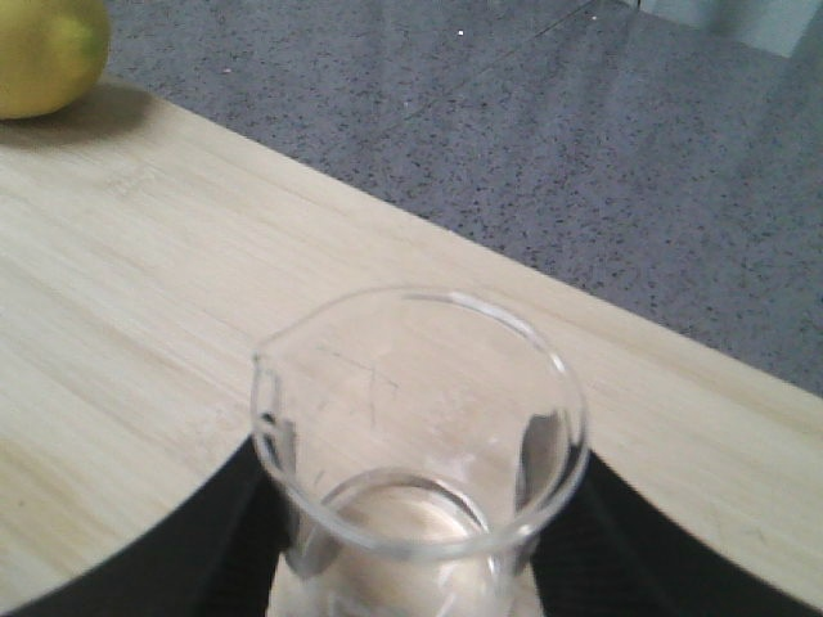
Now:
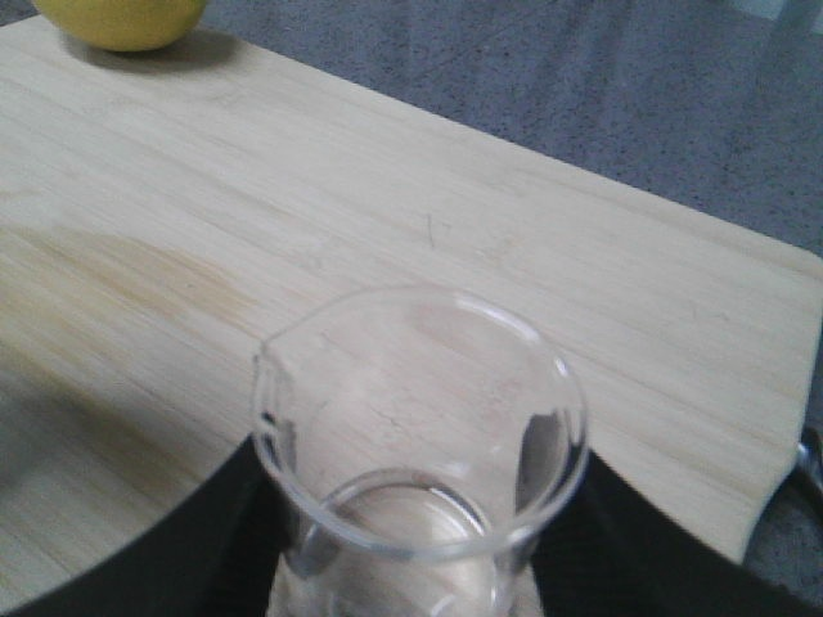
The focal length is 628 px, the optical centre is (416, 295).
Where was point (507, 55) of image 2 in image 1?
[484, 107]
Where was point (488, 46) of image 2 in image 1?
[462, 94]
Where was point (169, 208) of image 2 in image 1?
[13, 367]
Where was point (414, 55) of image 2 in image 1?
[375, 107]
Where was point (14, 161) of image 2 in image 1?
out of view
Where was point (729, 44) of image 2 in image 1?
[740, 89]
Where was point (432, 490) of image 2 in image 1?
moved
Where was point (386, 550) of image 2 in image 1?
moved
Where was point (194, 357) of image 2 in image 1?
out of view
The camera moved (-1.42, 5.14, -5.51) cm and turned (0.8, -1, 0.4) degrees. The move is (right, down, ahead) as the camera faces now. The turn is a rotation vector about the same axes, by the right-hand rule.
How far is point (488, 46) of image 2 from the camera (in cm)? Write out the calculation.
Same point in image 1: (462, 94)
Lens distortion: small
Corrected for the turn = (462, 94) rotated by (-0.8, 1, -0.4) degrees = (471, 103)
Parallax in y = 103 − 46 = 57 px
Pixels from centre = 103 − 295 = -192 px
Depth = (focal length × move down − pixels from centre × move ahead) / parallax = (628 × 5.14 − (-192) × (-5.51)) / 57 = (3227.92 − 1057.92) / 57 = 2170 / 57 = 38.1 cm
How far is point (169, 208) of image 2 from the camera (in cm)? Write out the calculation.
Same point in image 1: (13, 367)
Lens distortion: small
Corrected for the turn = (13, 367) rotated by (-0.8, 1, -0.4) degrees = (28, 378)
Parallax in y = 378 − 208 = 170 px
Pixels from centre = 378 − 295 = 83 px
Depth = (focal length × move down − pixels from centre × move ahead) / parallax = (628 × 5.14 − 83 × (-5.51)) / 170 = (3227.92 − (-457.33)) / 170 = 3685.25 / 170 = 21.7 cm
